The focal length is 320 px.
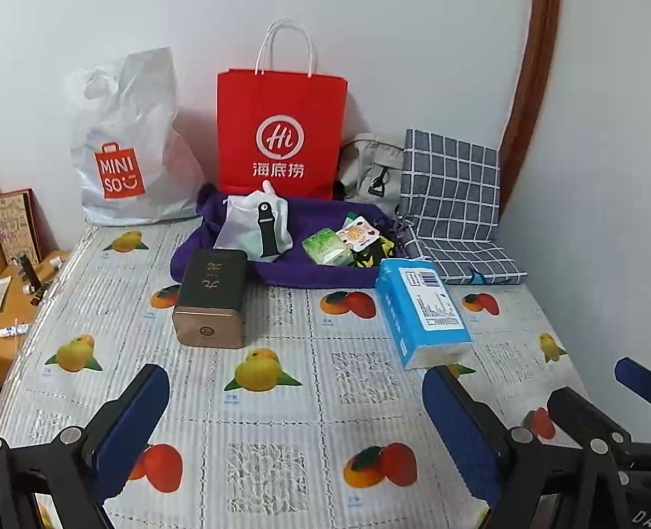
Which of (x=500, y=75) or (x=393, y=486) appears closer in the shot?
(x=393, y=486)

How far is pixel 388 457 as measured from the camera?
0.964 ft

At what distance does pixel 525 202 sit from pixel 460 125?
0.265m

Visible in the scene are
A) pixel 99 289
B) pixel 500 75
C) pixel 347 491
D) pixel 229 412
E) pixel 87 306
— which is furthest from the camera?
pixel 500 75

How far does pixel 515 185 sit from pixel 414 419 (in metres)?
0.715

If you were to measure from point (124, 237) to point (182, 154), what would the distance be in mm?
184

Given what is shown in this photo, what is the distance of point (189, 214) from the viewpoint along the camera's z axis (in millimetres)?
560

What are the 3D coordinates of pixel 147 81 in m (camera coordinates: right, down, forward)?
(-0.256, -0.279, 0.363)

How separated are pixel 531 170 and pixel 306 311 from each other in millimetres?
698

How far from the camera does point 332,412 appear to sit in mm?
328

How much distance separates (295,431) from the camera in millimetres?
304

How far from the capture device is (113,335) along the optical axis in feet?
1.131

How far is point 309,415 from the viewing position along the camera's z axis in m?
0.321

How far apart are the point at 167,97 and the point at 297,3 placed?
1.079ft

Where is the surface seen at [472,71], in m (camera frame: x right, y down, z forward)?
(0.364, -0.462, 0.606)

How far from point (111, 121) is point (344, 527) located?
0.607m

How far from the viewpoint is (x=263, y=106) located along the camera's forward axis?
499 millimetres

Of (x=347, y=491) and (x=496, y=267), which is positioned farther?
(x=496, y=267)

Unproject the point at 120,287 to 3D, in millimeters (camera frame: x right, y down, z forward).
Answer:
(-308, 32, 409)

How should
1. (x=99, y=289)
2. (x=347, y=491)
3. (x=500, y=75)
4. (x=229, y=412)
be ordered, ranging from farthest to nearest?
(x=500, y=75) → (x=99, y=289) → (x=229, y=412) → (x=347, y=491)

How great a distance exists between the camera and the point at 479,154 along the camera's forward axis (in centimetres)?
60.7

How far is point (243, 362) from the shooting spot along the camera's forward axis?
362 millimetres

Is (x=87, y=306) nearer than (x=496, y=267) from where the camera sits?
Yes
